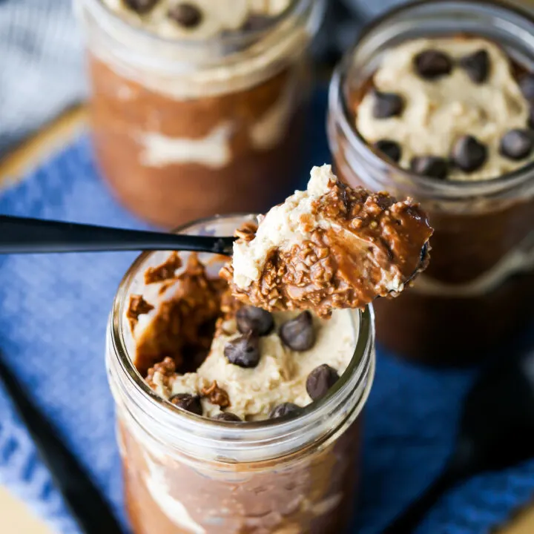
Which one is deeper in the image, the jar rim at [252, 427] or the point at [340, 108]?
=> point at [340, 108]
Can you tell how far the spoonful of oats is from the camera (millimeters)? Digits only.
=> 360
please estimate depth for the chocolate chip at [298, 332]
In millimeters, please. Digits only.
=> 396
